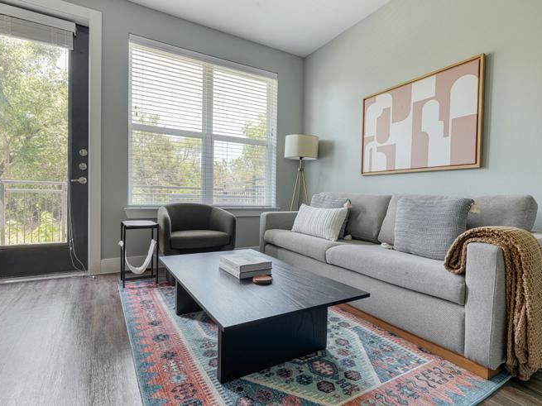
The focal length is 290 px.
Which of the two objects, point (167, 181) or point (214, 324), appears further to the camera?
point (167, 181)

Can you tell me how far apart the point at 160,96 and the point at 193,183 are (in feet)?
3.33

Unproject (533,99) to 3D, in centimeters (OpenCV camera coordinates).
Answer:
(172, -68, 200)

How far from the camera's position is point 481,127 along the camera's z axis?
222 centimetres

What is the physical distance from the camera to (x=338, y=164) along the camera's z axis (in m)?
3.51

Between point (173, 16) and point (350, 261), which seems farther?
point (173, 16)

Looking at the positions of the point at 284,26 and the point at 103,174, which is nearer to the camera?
the point at 103,174

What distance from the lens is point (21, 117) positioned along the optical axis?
2525 mm

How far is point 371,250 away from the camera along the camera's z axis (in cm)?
200

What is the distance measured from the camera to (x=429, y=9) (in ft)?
8.48

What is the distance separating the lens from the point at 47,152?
2636mm

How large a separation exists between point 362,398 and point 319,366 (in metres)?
0.25

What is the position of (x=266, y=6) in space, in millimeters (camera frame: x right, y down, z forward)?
(-47, -1992, 2960)

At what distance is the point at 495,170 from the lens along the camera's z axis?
219cm

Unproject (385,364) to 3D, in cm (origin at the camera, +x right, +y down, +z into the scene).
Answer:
(55, 79, 145)

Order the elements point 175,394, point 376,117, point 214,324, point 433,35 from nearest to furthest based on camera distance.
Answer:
point 175,394, point 214,324, point 433,35, point 376,117

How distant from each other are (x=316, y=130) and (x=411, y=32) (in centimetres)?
146

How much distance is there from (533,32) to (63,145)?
12.5ft

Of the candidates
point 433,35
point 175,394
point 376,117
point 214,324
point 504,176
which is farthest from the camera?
point 376,117

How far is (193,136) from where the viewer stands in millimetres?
3345

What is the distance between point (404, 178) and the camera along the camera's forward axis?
2794 mm

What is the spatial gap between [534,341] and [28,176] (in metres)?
3.67

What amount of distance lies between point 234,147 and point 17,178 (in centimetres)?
219
